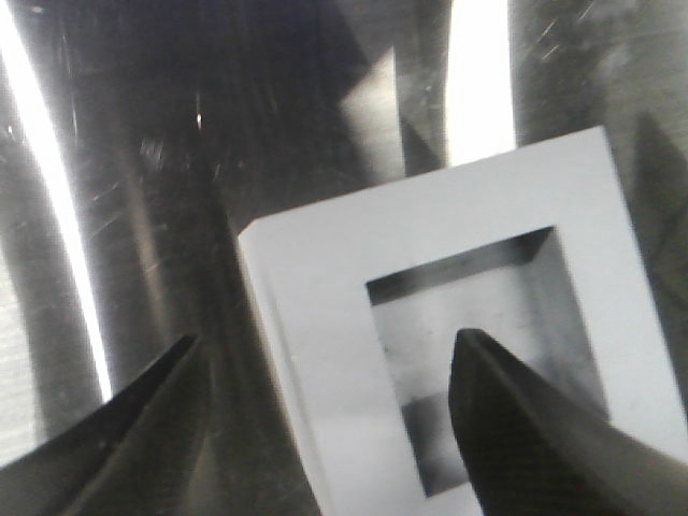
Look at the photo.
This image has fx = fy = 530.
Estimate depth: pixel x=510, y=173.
That's 5.1in.
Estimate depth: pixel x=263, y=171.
That's 7.9in.
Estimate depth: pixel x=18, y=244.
That's 7.1in.
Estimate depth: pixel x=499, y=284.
That's 5.7in.
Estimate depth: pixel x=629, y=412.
That's 5.2in.
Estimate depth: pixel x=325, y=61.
That's 8.2in.
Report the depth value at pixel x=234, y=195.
Roughly 7.8in from the viewpoint.
